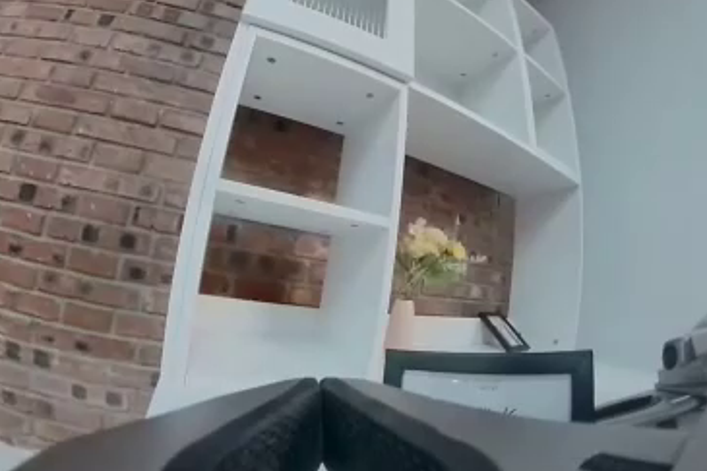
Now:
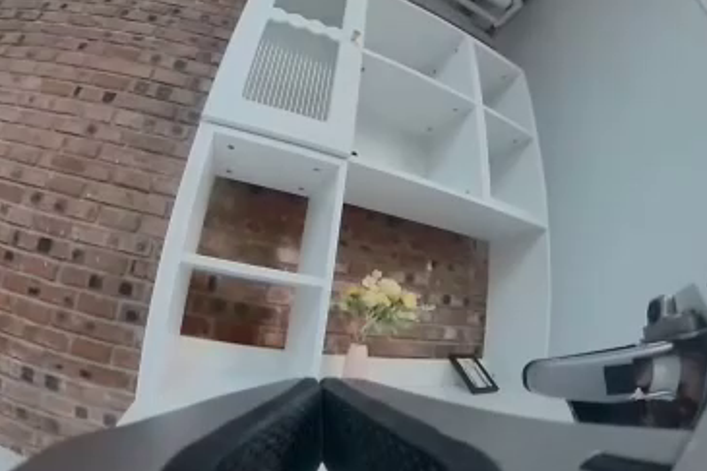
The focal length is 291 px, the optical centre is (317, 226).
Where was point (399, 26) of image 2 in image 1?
out of view
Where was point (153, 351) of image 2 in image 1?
[178, 314]
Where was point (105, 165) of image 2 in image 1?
[101, 96]
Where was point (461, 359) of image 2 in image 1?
[491, 317]
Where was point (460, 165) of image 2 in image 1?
[501, 112]
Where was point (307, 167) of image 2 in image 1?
[358, 92]
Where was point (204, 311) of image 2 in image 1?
[223, 266]
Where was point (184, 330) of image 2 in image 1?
[204, 289]
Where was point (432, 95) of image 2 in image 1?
[478, 35]
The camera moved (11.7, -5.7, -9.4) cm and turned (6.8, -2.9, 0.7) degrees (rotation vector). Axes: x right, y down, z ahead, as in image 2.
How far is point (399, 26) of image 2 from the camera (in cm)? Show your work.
In image 1: out of view, so can't triangulate
Depth ≈ 84.9 cm
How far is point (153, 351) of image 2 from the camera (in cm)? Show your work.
In image 1: (178, 314)
Lens distortion: too large to triangulate
Depth ≈ 40.5 cm
